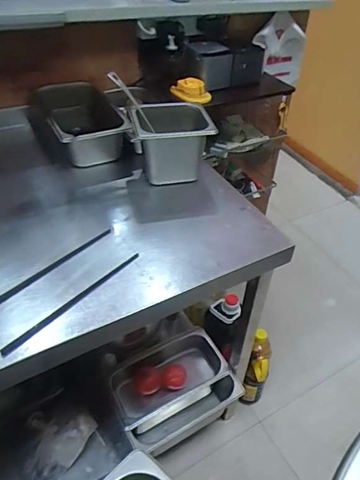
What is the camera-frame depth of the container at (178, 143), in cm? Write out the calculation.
Edge pixels: (134, 132), (218, 132)
Actual size parallel to the image plane ≈ 19.5 cm
Apparent size = 218 - 134 = 84 px
Focal length ≈ 400 px
Depth = focal length × actual size / apparent size = 400 × 19.5 / 84 = 92.9 cm
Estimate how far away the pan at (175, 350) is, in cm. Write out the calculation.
Edge pixels: (118, 402), (216, 349)
Actual size parallel to the image plane ≈ 31.6 cm
Apparent size = √((216 - 118)² + (402 - 349)²) = 111 px
Depth = focal length × actual size / apparent size = 400 × 31.6 / 111 = 113.9 cm
